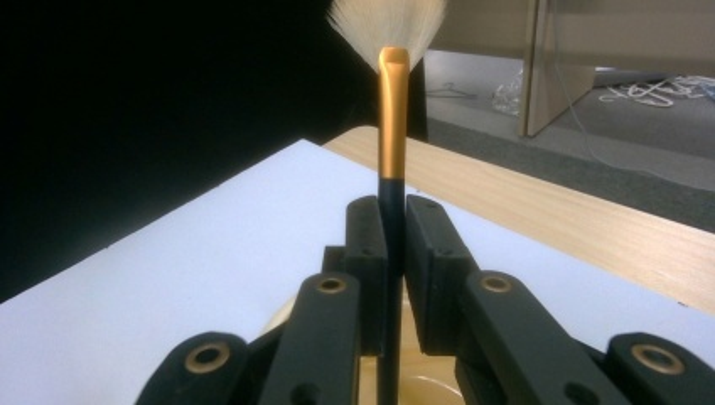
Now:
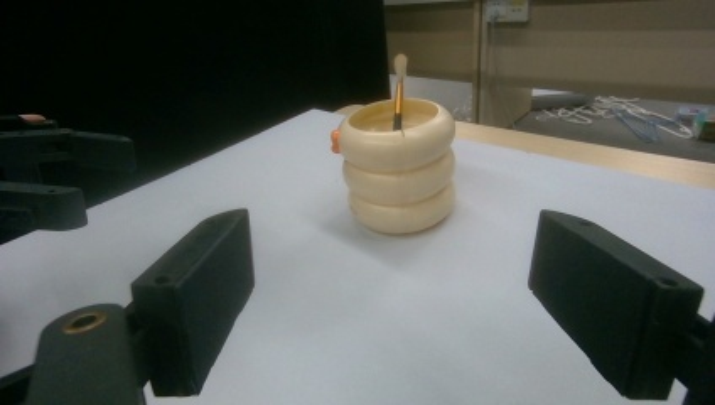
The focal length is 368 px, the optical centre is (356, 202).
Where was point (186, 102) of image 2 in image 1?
[96, 151]
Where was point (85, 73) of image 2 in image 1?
out of view
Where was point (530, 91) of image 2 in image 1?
[595, 68]
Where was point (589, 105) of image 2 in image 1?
[669, 81]
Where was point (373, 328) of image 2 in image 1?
out of view
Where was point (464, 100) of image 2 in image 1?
[512, 76]
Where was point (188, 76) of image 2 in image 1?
[94, 114]
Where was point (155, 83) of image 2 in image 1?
[36, 130]
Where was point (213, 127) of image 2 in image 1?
[147, 181]
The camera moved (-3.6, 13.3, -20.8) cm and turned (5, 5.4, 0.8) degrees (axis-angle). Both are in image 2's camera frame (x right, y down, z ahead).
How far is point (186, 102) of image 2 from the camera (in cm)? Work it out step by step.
In image 1: (96, 151)
Lens distortion: small
Corrected for the turn = (96, 151) rotated by (-5, -5.4, -0.8) degrees = (42, 185)
Parallax in x = 42 - 186 = -144 px
Pixels from centre = 42 - 356 = -314 px
Depth = (focal length * move right - pixels from centre * move ahead) / parallax = (368 * (-3.6) - (-314) * (-20.8)) / (-144) = (-1324.8 - 6531.2) / (-144) = -7856 / (-144) = 54.6 cm
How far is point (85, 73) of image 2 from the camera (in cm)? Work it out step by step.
In image 1: out of view, so can't triangulate
Estimated depth ≈ 45.6 cm
